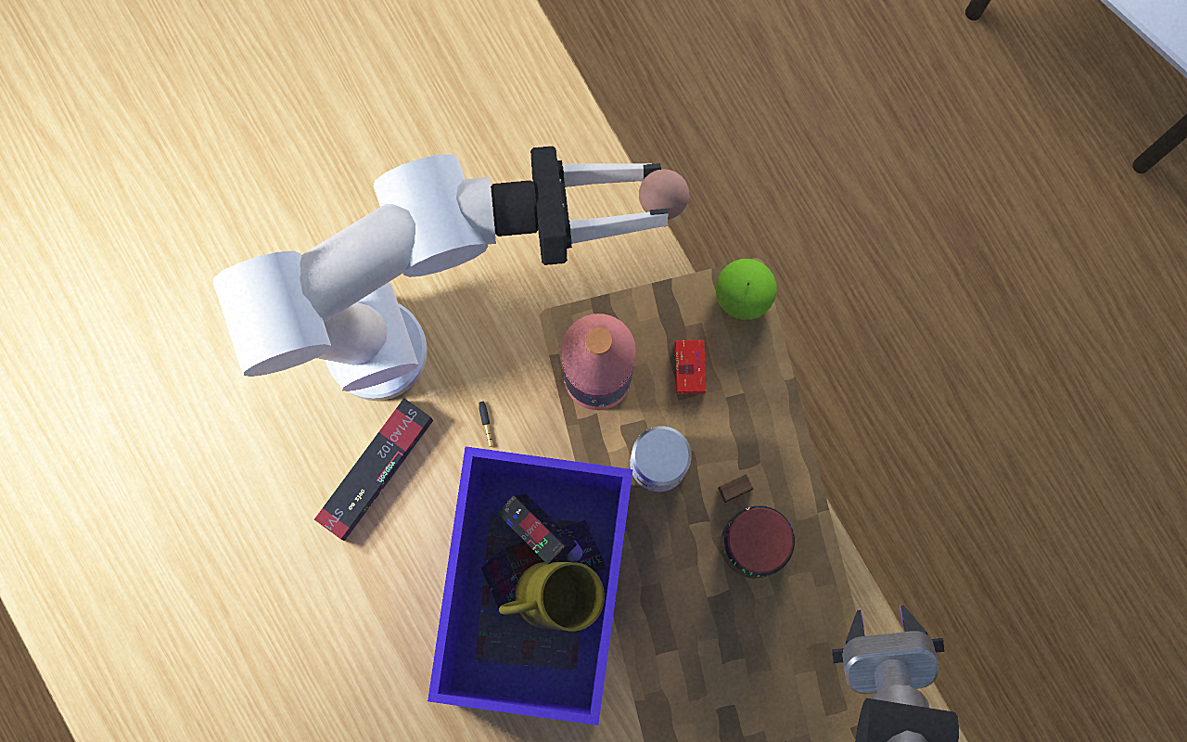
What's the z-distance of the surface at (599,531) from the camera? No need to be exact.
about 8 feet
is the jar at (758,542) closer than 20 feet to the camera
yes
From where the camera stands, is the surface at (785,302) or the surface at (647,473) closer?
the surface at (647,473)
